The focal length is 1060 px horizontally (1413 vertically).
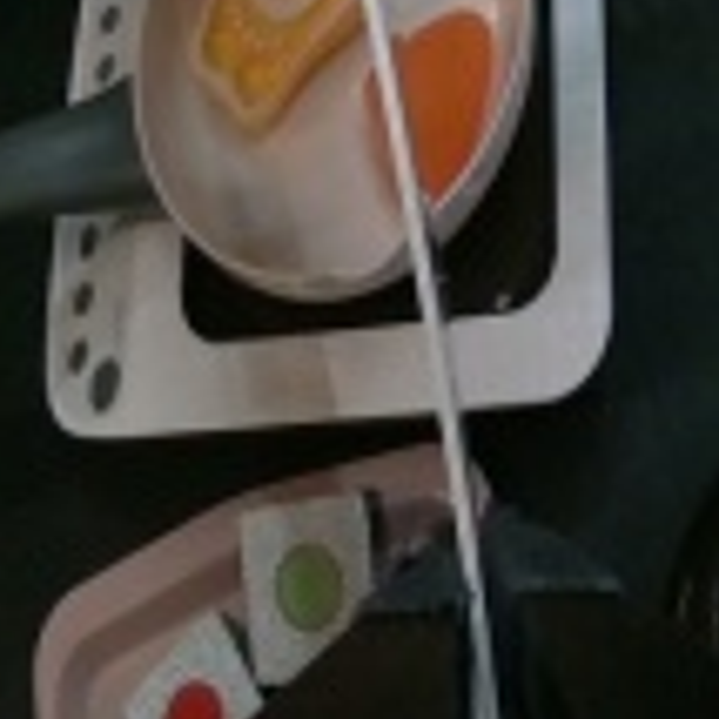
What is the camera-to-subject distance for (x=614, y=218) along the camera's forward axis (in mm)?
322

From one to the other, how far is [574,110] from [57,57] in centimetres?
21.6

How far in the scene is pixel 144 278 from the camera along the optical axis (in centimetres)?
33.1

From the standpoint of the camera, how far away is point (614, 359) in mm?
308

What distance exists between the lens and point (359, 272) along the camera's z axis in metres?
0.279

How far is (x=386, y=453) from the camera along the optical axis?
31.2 centimetres

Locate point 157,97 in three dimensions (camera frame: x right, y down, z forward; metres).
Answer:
(-0.058, -0.057, 0.314)

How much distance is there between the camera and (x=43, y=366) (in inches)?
14.76

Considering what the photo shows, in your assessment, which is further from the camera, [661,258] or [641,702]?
[661,258]

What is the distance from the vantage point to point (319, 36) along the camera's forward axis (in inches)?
12.19

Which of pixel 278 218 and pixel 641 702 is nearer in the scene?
pixel 641 702

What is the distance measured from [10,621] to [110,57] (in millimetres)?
149

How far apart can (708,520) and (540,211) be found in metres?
0.097

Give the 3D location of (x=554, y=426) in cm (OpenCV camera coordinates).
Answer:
(5.7, 1.5, 30.7)

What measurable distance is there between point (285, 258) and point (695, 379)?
119 millimetres

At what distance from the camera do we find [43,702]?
12.91 inches

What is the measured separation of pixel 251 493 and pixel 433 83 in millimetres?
107

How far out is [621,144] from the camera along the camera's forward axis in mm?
329

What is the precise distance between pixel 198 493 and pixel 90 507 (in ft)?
0.130

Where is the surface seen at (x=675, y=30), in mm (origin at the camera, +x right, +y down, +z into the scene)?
(100, -78, 335)

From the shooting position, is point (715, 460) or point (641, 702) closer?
point (641, 702)
